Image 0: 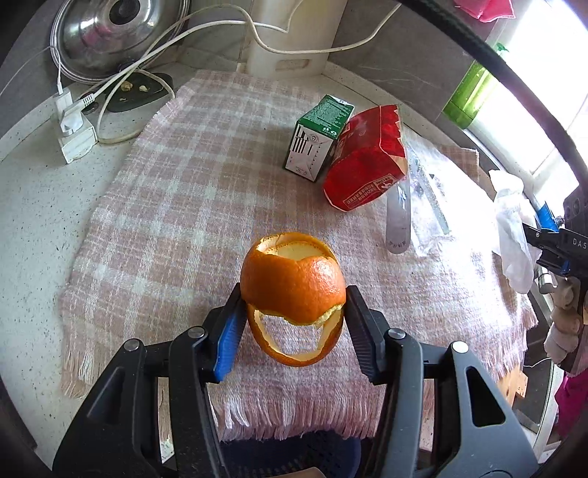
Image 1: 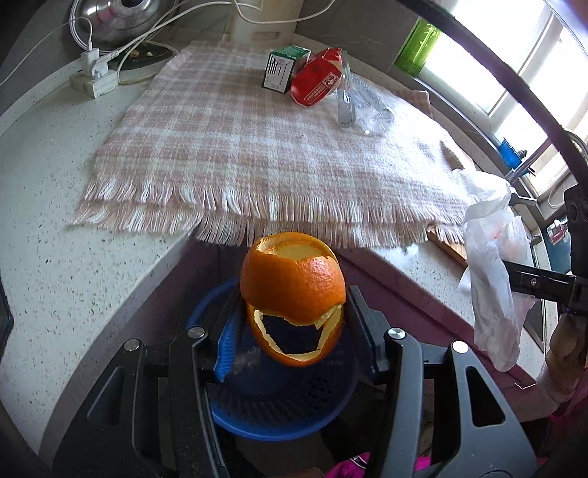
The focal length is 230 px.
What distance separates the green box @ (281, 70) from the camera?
Maybe 0.278 m.
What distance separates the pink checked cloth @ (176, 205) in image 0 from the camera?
It's 0.184 m away.
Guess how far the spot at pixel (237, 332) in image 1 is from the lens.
That's 0.090 m.
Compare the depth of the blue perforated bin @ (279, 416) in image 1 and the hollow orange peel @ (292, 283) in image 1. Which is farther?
The blue perforated bin sits farther back.
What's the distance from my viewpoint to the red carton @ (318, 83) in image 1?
The camera is 0.273 m from the red carton @ (318, 83) in image 1.
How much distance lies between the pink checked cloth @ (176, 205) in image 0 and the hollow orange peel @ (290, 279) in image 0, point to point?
It's about 0.144 m.
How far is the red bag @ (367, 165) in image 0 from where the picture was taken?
About 0.190 m.
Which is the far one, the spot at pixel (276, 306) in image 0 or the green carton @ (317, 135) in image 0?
I think the green carton @ (317, 135) in image 0.
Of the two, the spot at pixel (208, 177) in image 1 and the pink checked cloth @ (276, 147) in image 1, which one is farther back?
The pink checked cloth @ (276, 147) in image 1 is more distant.
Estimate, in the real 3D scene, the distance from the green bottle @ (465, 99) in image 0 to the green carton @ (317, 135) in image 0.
Just about 0.507 m.
